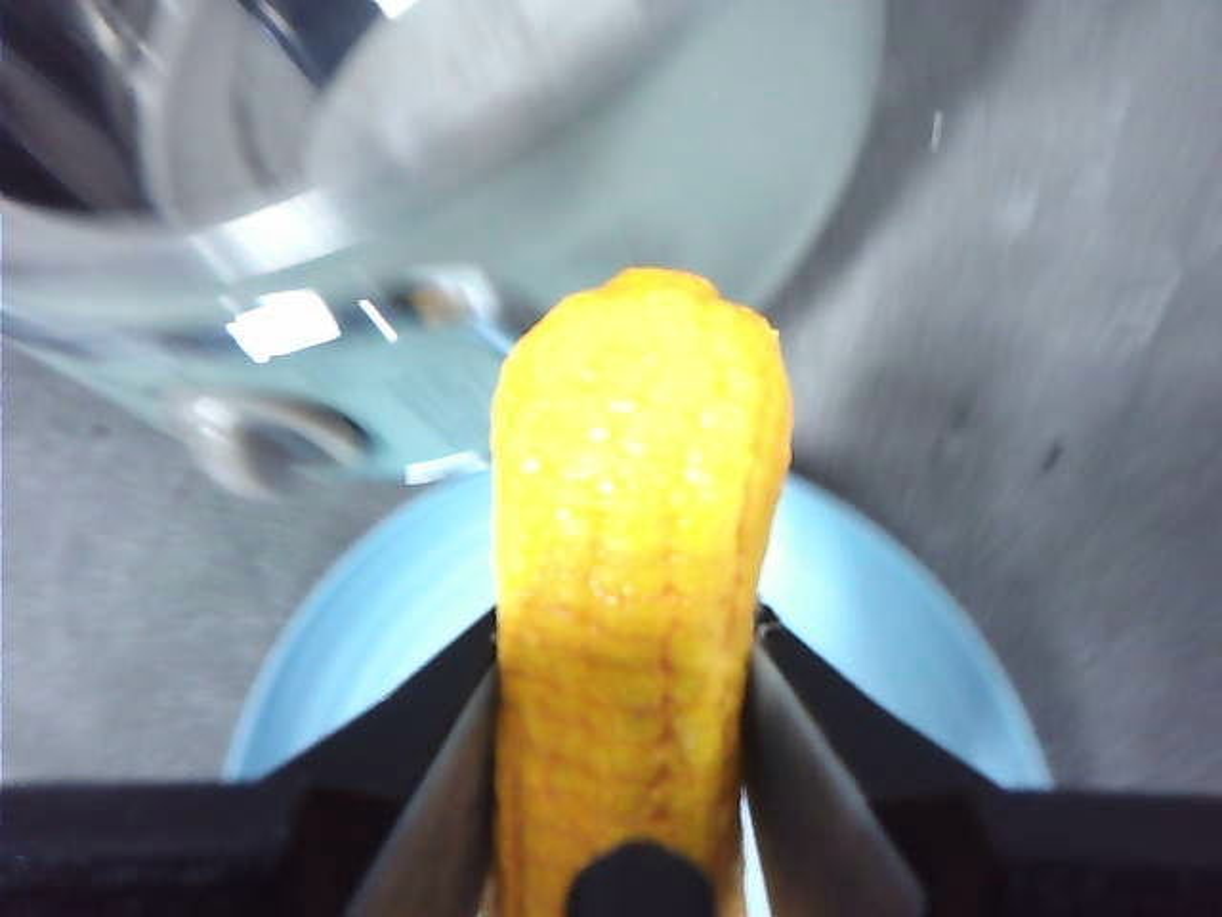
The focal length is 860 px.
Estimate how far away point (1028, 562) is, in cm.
22.0
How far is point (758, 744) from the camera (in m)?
0.11
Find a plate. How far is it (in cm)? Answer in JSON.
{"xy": [365, 633], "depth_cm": 24.3}
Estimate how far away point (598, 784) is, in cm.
9.4
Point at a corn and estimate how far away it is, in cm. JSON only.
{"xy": [640, 575], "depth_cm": 9.3}
